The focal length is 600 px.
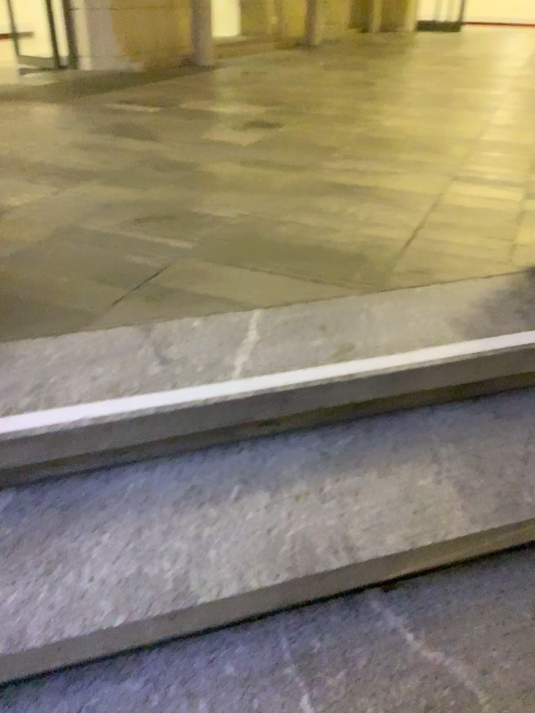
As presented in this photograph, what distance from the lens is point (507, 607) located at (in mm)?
1145

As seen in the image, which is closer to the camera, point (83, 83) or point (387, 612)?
point (387, 612)

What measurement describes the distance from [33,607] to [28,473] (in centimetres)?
31

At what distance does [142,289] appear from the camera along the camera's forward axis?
1.61m

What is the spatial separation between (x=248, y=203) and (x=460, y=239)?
2.58 ft

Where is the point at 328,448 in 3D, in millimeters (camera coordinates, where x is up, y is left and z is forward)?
(-217, -136, 1296)

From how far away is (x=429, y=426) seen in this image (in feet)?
4.48

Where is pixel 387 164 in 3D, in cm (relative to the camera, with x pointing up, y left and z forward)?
(87, -57, 282)

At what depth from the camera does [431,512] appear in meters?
1.14

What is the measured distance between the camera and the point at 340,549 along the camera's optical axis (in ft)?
3.50

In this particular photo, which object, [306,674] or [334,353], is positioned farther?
[334,353]

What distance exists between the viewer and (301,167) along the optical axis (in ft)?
9.01

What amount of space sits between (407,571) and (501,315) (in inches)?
28.0

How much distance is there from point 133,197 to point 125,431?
137 cm

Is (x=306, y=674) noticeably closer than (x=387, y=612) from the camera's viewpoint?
Yes

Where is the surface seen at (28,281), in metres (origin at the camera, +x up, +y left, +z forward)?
(0.19, 0.66, 1.65)

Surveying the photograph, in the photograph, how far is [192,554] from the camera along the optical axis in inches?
41.3

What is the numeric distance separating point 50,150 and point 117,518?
2387 mm

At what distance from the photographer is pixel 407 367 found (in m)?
1.31

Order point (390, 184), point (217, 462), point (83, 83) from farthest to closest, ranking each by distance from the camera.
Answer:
point (83, 83) > point (390, 184) > point (217, 462)

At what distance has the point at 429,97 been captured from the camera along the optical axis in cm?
459

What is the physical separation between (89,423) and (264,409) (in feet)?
1.15

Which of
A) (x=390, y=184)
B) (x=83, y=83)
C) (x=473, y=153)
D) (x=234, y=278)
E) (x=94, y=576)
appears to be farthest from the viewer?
(x=83, y=83)
